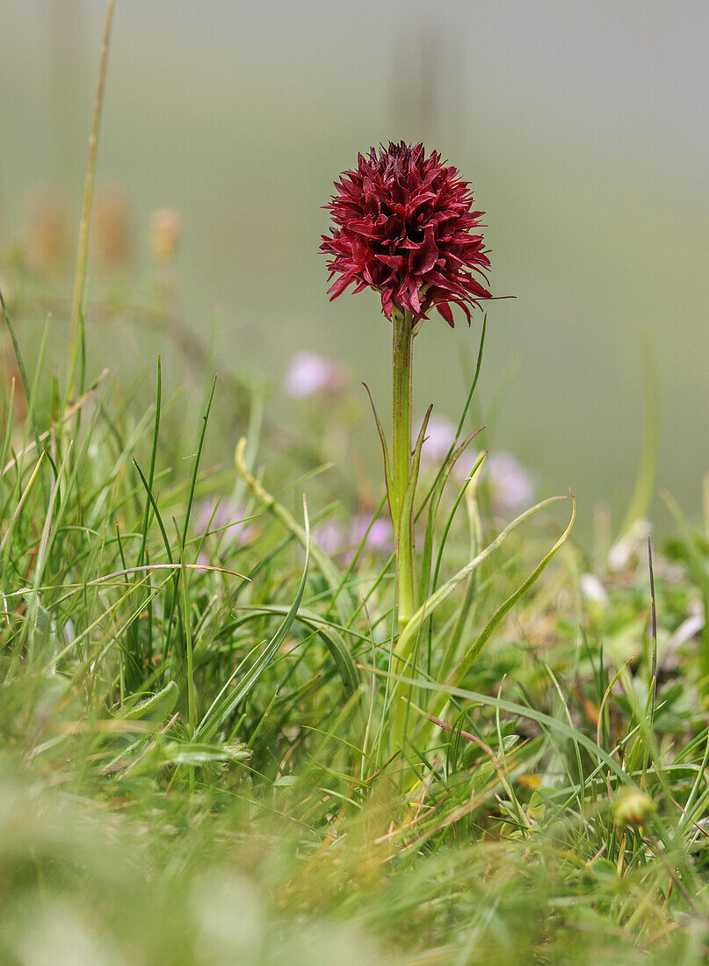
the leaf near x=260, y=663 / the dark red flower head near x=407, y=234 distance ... 6.7 cm.
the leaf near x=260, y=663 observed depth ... 16.5 cm.
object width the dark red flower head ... 2.5 cm.
